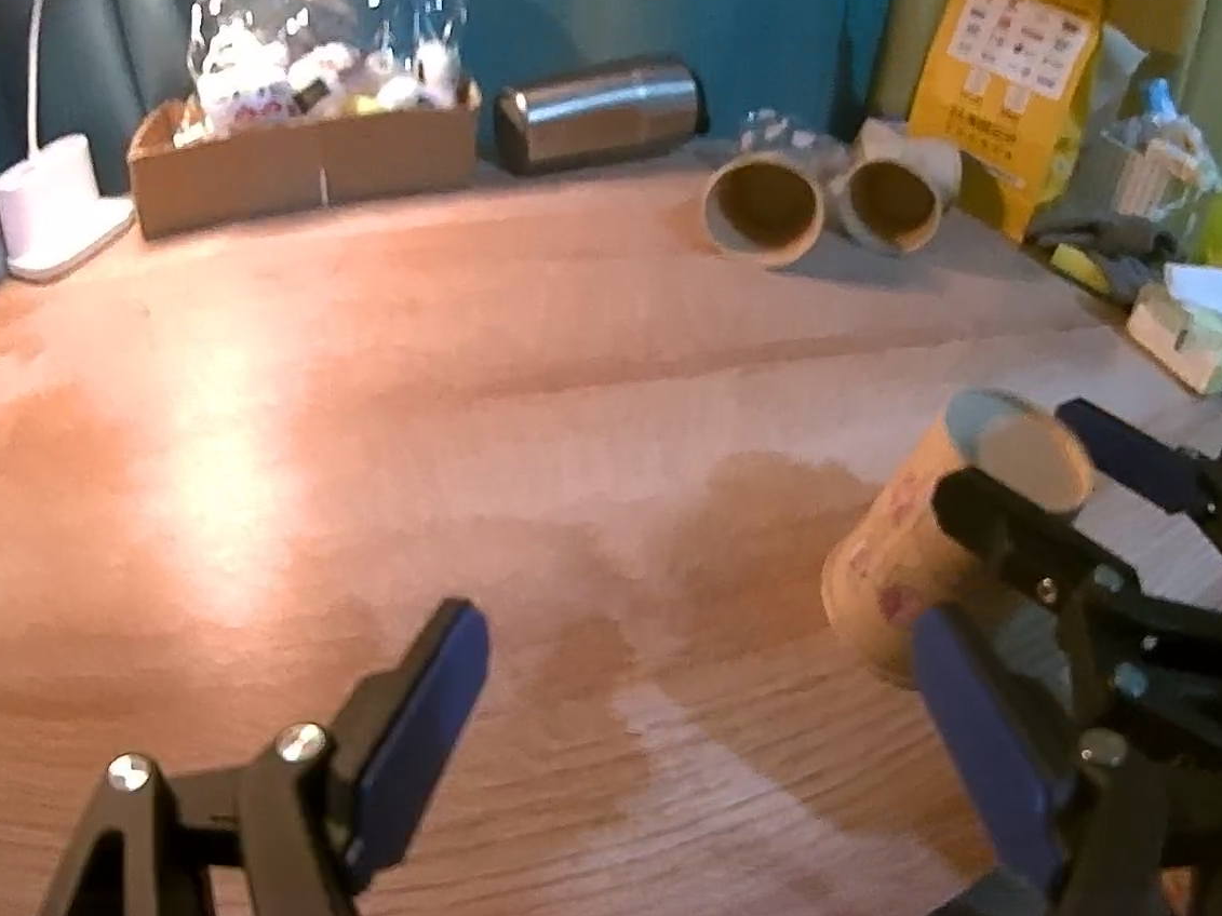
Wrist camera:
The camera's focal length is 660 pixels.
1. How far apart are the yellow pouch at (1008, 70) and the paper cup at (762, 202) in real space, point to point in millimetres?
292 mm
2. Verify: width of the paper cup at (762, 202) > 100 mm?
no
